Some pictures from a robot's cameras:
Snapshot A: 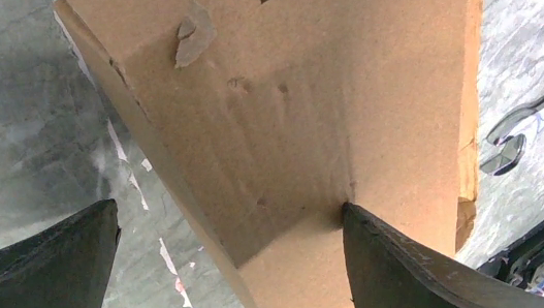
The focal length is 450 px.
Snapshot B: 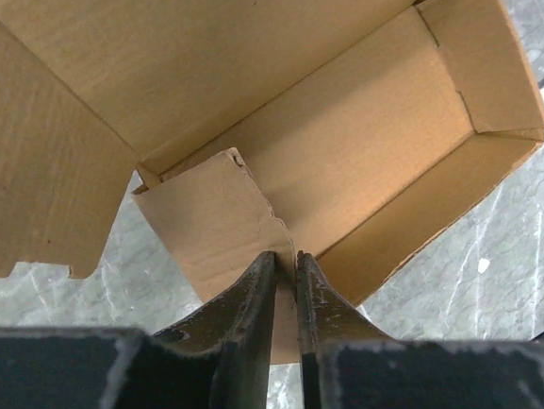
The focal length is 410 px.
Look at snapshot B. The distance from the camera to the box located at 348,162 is 23.1 centimeters.
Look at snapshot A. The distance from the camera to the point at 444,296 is 7.6 centimeters.
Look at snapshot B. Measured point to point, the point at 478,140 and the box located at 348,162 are 8.6 centimeters apart.
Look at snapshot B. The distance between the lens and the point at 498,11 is 19.6 centimeters.
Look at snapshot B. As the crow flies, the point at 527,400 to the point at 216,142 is 19.5 centimeters.
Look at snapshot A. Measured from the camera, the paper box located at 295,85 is 10.7 centimeters away.
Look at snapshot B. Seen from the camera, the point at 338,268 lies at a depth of 21.6 centimeters.
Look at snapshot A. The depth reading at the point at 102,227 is 13.1 centimeters.
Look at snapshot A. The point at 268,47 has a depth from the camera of 9.8 centimeters.
